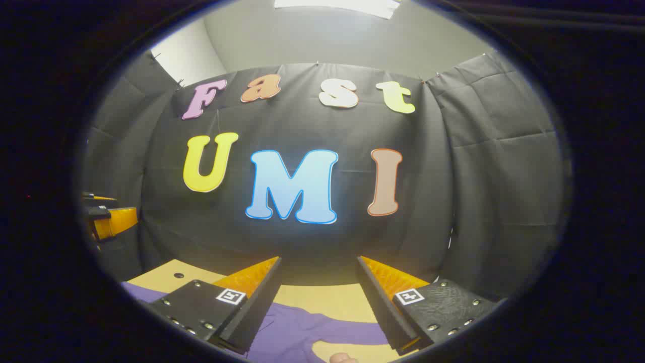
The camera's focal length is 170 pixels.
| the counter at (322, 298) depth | 49.8 cm |
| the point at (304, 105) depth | 68.9 cm |
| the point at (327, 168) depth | 63.1 cm |
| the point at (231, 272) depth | 54.5 cm |
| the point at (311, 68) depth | 75.0 cm |
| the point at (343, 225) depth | 62.1 cm |
